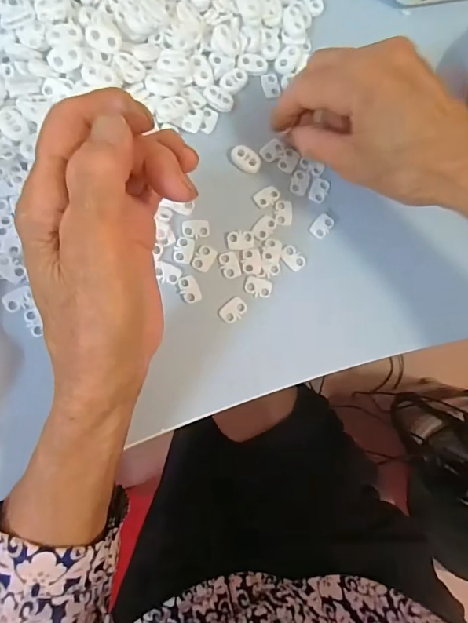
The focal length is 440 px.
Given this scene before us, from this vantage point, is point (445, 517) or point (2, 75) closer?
point (2, 75)

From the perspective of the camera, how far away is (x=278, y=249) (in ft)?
1.000

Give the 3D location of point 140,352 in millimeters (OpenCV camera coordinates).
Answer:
(-43, 19, 203)

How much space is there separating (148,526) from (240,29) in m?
0.455

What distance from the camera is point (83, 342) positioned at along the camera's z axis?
0.176 meters

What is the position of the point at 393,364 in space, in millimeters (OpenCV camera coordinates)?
(390, 129, 1086)

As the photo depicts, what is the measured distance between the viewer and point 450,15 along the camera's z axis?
35.5 centimetres

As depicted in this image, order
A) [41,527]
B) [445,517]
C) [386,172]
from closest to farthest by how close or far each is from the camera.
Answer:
1. [41,527]
2. [386,172]
3. [445,517]

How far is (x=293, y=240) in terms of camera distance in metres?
0.308

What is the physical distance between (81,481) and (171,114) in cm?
23.3

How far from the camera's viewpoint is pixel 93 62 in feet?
0.926

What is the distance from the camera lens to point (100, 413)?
0.196 metres

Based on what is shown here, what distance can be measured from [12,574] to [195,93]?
1.008 ft

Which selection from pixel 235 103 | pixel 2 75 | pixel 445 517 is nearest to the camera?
pixel 2 75

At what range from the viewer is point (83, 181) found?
16.5cm

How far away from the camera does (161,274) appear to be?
288 millimetres

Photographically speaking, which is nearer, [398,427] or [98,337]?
[98,337]

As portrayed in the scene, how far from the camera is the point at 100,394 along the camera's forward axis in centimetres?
19.0

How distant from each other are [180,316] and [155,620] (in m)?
0.271

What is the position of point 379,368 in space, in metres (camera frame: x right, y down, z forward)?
(0.353, 0.138, 1.079)

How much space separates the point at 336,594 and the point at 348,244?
10.30 inches

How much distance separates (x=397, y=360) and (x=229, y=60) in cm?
91.7
